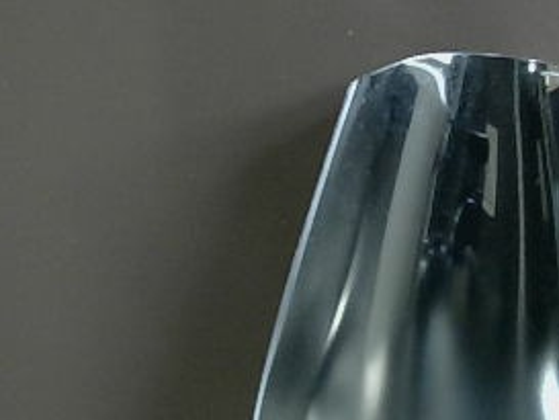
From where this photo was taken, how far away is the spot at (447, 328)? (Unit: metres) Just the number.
0.220
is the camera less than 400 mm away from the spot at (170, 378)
yep
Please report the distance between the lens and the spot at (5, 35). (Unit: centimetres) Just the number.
28.7
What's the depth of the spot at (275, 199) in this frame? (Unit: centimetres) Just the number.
27.2
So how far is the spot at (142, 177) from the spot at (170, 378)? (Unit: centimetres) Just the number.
5.8
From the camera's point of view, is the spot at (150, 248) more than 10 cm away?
yep
